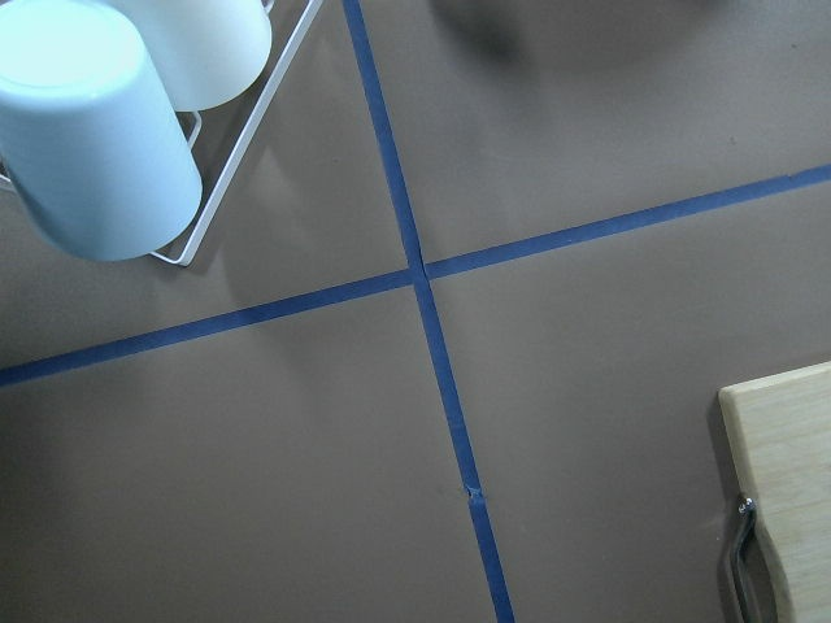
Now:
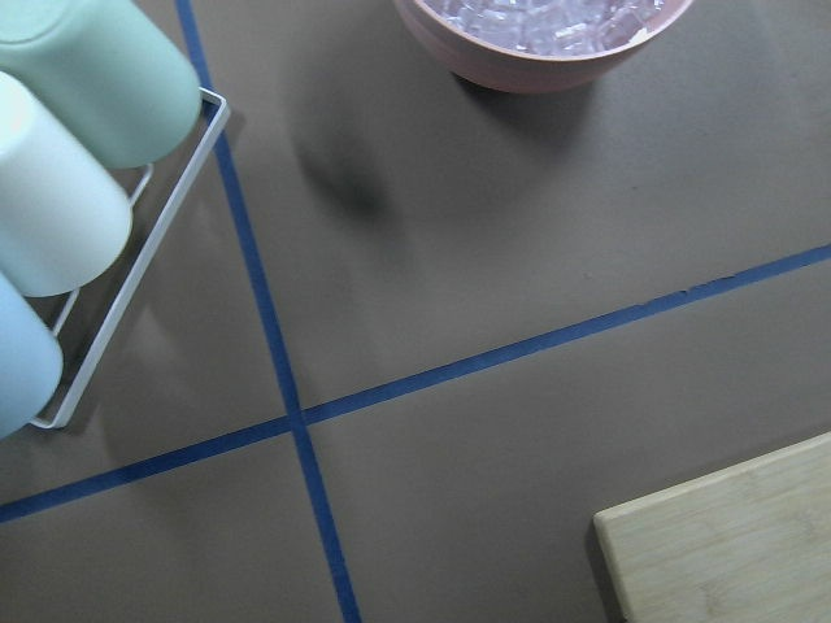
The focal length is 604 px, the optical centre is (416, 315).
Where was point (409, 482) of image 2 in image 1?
[531, 343]
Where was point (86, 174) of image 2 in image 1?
out of view
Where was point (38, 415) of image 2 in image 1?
[165, 247]
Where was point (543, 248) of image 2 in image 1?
[688, 107]
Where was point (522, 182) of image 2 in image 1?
[671, 32]
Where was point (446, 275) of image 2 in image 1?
[581, 131]
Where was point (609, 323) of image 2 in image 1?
[754, 193]
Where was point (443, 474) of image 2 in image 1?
[566, 337]
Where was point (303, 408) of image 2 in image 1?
[425, 262]
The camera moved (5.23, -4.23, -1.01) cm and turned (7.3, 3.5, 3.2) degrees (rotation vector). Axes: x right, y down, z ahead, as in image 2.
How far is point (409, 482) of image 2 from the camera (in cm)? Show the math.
In image 1: (531, 343)
Lens distortion: small
Without the rotation = (531, 343) rotated by (-7.3, -3.5, -3.2) degrees = (498, 415)
Disparity in x = 498 - 409 = 89 px
Pixels from centre = 498 - 416 = 82 px
Depth = (focal length * move right - pixels from centre * move ahead) / disparity = (604 * 5.23 - 82 * (-1.01)) / 89 = (3158.92 - (-82.82)) / 89 = 3241.74 / 89 = 36.4 cm
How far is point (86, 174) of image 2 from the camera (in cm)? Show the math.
In image 1: out of view, so can't triangulate
Depth by eye ≈ 27.0 cm
